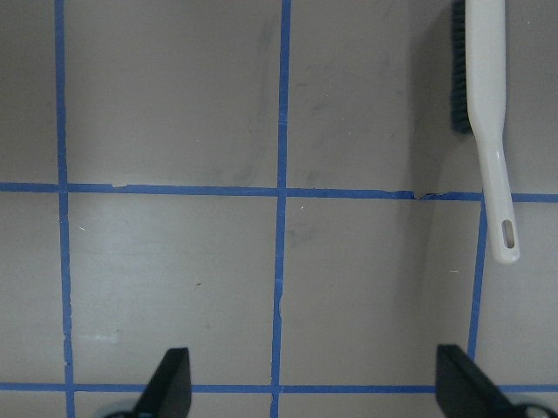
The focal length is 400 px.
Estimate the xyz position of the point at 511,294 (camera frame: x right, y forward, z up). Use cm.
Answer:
(27.5, 48.7, -10.7)

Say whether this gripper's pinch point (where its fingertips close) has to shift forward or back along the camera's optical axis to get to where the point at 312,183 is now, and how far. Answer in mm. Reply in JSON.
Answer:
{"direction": "forward", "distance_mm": 302}

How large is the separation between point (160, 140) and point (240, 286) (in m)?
0.19

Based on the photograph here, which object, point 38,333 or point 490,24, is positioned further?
point 38,333

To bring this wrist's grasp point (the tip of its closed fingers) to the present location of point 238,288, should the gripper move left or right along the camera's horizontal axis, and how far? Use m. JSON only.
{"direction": "left", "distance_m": 0.064}

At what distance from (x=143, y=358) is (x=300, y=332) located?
18.9cm

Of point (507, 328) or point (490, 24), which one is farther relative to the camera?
point (507, 328)

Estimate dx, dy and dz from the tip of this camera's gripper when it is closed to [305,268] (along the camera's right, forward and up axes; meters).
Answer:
(0.014, 0.313, -0.013)

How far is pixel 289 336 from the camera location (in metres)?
0.48

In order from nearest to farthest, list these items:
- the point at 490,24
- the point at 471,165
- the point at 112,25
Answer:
the point at 490,24
the point at 112,25
the point at 471,165

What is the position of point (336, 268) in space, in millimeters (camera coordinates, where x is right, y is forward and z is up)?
(61, 474, -73)

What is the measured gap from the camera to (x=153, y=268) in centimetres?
46.5

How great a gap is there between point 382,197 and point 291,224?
0.11 m

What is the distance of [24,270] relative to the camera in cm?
45.8

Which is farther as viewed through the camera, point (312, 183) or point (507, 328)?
point (507, 328)

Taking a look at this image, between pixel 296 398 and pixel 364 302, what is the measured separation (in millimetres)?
144

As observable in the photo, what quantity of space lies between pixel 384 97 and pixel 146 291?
13.82 inches

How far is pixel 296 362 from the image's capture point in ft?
1.59

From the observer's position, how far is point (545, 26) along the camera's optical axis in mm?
451

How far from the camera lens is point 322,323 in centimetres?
48.1

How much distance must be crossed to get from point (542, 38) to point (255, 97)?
332 mm

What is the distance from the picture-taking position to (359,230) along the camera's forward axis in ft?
1.54

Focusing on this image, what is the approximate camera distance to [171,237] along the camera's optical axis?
461mm

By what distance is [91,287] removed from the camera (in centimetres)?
46.4

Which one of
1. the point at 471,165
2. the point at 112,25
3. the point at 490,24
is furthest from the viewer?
the point at 471,165

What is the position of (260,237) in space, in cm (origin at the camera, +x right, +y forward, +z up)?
(-2.8, 46.6, -3.6)

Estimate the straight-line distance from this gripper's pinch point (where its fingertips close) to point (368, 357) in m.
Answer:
0.36
